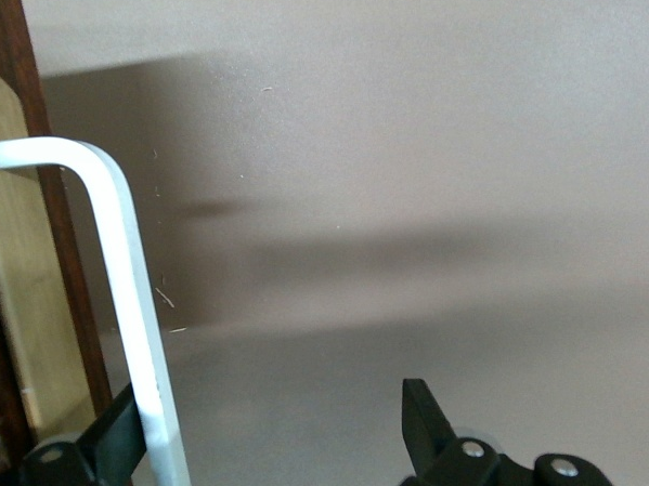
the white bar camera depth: 12cm.
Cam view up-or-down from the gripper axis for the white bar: Up.
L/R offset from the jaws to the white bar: 5cm left.
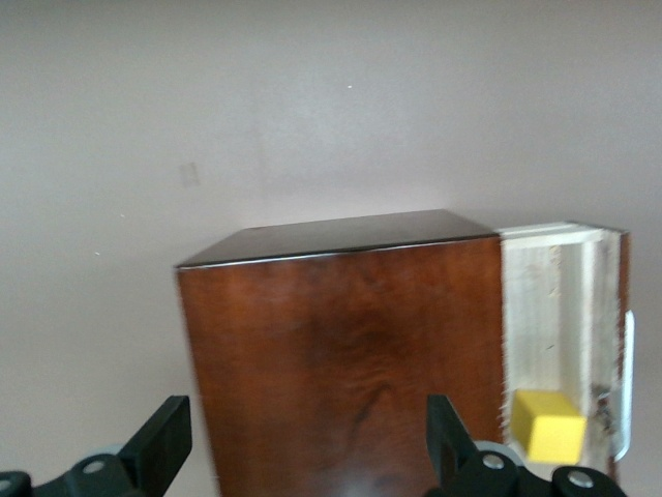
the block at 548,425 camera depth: 37cm.
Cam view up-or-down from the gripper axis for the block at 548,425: Down.
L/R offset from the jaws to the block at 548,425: 21cm right.
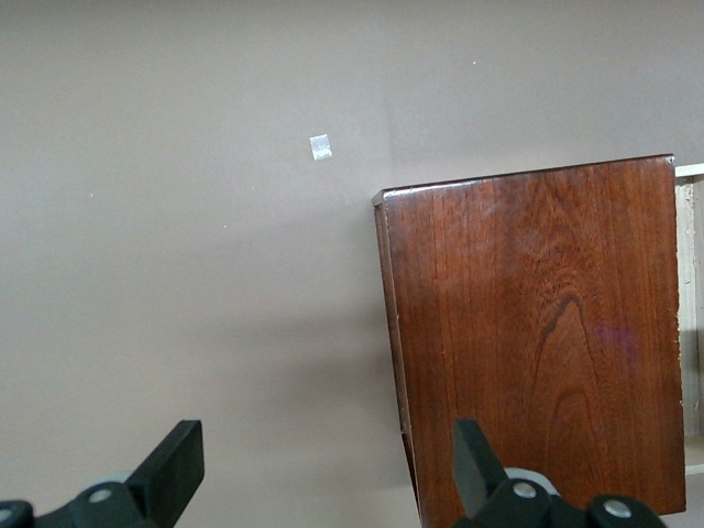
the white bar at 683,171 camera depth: 40cm.
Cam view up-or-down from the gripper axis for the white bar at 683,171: Up.
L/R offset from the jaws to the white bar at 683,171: 32cm right.
